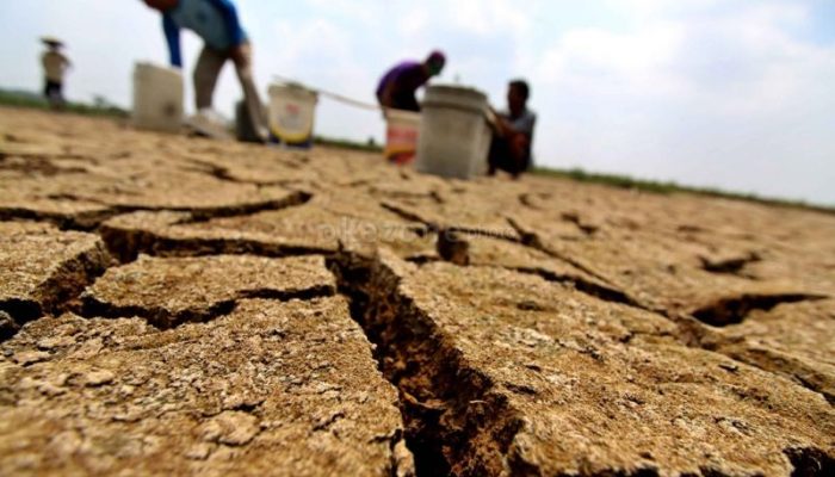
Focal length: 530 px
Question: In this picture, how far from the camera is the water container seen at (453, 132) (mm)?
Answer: 2206 millimeters

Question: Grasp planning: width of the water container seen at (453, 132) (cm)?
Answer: 30.0 centimeters

